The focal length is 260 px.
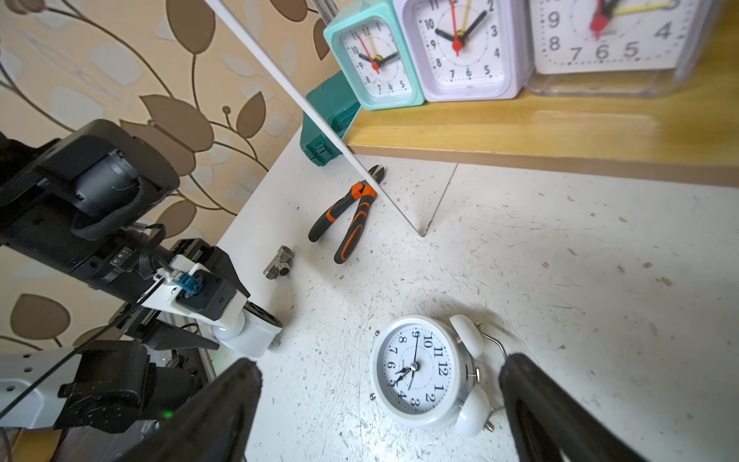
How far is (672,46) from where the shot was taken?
10.1 centimetres

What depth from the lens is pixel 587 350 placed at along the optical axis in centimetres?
20.0

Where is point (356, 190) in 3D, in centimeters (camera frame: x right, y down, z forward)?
(-2.9, -5.3, 40.8)

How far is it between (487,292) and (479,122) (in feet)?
0.54

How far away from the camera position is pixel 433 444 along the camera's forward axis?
22.4 cm

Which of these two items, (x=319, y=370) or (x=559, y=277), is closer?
(x=559, y=277)

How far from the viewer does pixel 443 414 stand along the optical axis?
0.635 ft

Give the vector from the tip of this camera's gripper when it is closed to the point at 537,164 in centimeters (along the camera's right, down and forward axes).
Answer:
(8.1, -8.0, 3.5)

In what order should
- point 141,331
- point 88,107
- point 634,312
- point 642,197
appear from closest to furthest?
1. point 634,312
2. point 642,197
3. point 141,331
4. point 88,107

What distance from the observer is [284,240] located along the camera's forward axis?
472 millimetres

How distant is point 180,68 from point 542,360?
75.3 cm

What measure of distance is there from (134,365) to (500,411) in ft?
1.44

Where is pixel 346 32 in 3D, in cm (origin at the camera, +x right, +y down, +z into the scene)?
(-1.9, -11.5, 16.4)

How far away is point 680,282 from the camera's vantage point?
0.19m

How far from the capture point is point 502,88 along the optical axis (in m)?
0.14

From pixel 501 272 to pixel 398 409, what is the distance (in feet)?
0.50

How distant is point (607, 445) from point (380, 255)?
0.29 meters

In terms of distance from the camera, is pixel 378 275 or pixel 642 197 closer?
pixel 642 197

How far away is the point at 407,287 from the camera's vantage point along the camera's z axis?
11.88 inches

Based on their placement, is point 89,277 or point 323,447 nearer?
point 89,277

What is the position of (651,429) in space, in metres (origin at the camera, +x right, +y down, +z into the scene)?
(0.179, 0.124, 0.167)

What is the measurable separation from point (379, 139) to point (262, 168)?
1.985 feet

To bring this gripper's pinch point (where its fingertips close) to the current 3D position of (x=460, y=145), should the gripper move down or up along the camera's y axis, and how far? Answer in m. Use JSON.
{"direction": "up", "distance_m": 0.095}

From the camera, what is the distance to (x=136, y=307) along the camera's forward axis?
25.0 centimetres

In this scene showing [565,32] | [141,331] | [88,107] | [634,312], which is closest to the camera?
[565,32]

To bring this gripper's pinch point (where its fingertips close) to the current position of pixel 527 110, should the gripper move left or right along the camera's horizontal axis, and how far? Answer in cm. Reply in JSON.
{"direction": "right", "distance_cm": 8.0}

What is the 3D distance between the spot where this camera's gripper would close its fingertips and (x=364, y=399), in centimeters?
21.0
